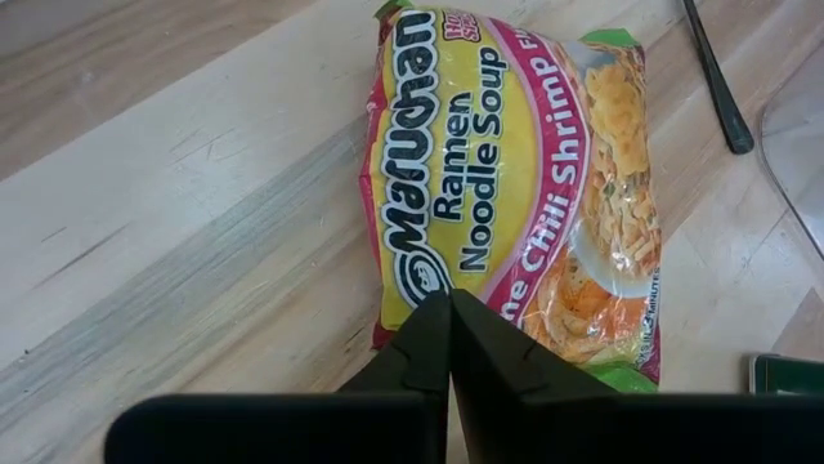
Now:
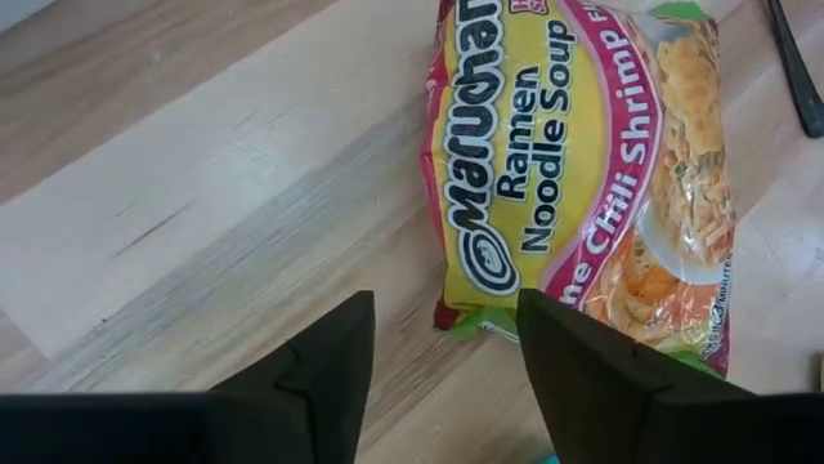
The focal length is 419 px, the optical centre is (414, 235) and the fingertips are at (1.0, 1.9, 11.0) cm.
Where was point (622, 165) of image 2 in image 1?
[554, 186]
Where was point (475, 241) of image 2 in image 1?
[412, 263]
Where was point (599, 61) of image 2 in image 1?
[529, 86]
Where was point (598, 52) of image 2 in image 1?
[528, 78]
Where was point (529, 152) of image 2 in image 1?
[464, 175]
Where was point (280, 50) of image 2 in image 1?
[218, 72]
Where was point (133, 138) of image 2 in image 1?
[61, 161]
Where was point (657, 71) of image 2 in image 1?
[585, 96]
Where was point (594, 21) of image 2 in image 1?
[525, 48]
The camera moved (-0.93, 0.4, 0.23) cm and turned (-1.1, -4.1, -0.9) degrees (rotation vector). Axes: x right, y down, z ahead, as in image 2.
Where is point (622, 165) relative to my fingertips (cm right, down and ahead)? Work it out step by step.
In image 1: (554, 186)
Lens distortion: small
With the camera's turn undone = (554, 186) rotated by (1.1, 4.1, 0.9) degrees = (589, 179)
Disparity in x = 589 - 622 = -33 px
Pixels from centre = 589 - 414 = 175 px
Depth = (focal length * move right - pixels from centre * move ahead) / disparity = (419 * (-0.93) - 175 * 0.23) / (-33) = (-389.67 - 40.25) / (-33) = -429.92 / (-33) = 13.0 cm
Right of the camera = (x - centre x) * depth / focal length = (622 - 414) * 13.0 / 419 = 6.5 cm
Down from the camera = (y - centre y) * depth / focal length = (165 - 235) * 13.0 / 419 = -2.2 cm
Offset = (right, down, depth) - fingertips = (6.5, -2.2, 13.0) - (1.0, 1.9, 11.0) = (5.5, -4.1, 2.0) cm
Would closing now pinch that exact spot? no
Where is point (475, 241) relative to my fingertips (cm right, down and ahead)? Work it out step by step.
In image 1: (412, 263)
Lens distortion: small
With the camera's turn undone = (412, 263) rotated by (1.1, 4.1, 0.9) degrees = (442, 255)
Disparity in x = 442 - 475 = -33 px
Pixels from centre = 442 - 414 = 28 px
Depth = (focal length * move right - pixels from centre * move ahead) / disparity = (419 * (-0.93) - 28 * 0.23) / (-33) = (-389.67 - 6.44) / (-33) = -396.11 / (-33) = 12.0 cm
Right of the camera = (x - centre x) * depth / focal length = (475 - 414) * 12.0 / 419 = 1.7 cm
Down from the camera = (y - centre y) * depth / focal length = (241 - 235) * 12.0 / 419 = 0.2 cm
Offset = (right, down, depth) - fingertips = (1.7, 0.2, 12.0) - (1.0, 1.9, 11.0) = (0.7, -1.7, 1.0) cm
Would closing now pinch that exact spot? no
